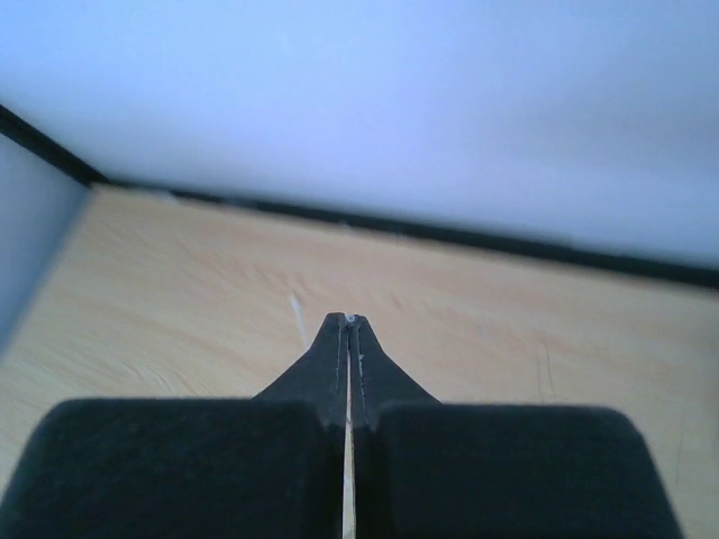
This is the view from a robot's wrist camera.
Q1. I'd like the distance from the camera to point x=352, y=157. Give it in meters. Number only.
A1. 0.443

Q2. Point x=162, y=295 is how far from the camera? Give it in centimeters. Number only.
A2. 58.7

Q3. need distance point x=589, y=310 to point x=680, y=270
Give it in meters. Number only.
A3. 0.092

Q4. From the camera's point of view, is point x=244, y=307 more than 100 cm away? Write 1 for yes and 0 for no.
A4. 0

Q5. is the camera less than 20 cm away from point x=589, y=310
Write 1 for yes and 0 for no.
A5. 0

